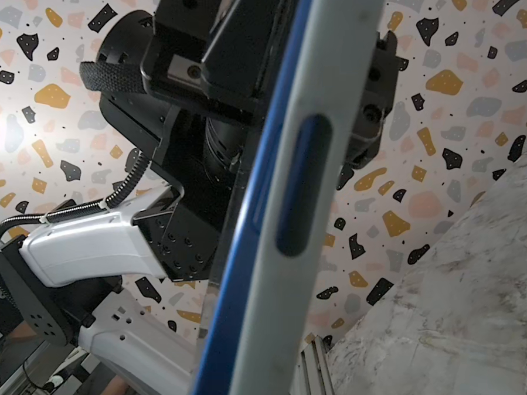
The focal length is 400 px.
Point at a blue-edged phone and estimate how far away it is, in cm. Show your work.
Pixel: (254, 318)
Edges: (259, 143), (341, 163)
Size in pixels = sqrt((341 - 259)^2 + (163 - 143)^2) = 84 px
Physical size ≈ 1.3 cm
Distance from the camera = focal length * physical size / size in pixels = 400 * 1.3 / 84 = 6.2 cm
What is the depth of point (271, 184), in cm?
6.2
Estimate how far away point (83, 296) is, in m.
0.427
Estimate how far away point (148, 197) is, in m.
0.314
